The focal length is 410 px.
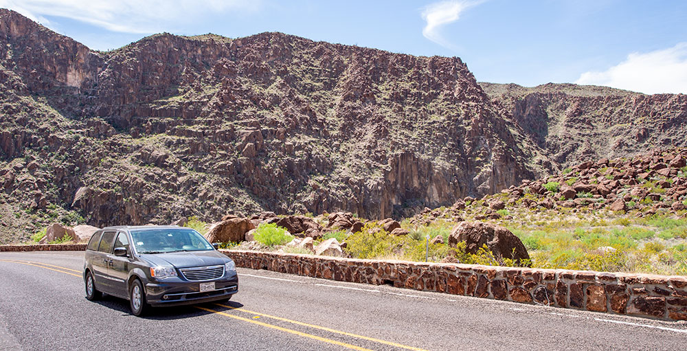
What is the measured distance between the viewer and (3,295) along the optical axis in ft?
35.2

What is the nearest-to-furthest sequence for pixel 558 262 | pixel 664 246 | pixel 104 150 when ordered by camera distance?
pixel 558 262 → pixel 664 246 → pixel 104 150

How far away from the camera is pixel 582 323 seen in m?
6.81

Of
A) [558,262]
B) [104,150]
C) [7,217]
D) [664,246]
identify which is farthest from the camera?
[104,150]

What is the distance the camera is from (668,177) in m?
26.1

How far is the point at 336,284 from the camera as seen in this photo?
36.8 ft

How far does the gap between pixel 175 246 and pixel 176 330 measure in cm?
249

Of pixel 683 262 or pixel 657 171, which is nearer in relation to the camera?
pixel 683 262

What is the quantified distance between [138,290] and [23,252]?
105 feet

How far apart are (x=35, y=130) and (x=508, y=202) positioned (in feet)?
257

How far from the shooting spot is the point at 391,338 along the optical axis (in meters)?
6.20

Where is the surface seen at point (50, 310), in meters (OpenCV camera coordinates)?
(-6.06, 2.79, 8.58)

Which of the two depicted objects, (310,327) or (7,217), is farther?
(7,217)

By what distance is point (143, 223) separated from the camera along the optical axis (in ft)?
217

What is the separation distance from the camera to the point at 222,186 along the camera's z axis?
7388cm

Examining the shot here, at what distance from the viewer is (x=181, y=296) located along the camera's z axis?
7.66 meters

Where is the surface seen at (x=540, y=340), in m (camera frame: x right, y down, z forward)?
(2.87, 2.40, 6.04)

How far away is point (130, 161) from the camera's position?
238ft

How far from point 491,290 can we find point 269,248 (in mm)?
11549

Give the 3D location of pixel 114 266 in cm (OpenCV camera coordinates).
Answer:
(-479, 190, 867)

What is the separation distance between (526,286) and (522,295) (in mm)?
205

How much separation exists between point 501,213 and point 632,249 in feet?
47.3

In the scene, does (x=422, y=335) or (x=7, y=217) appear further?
(x=7, y=217)
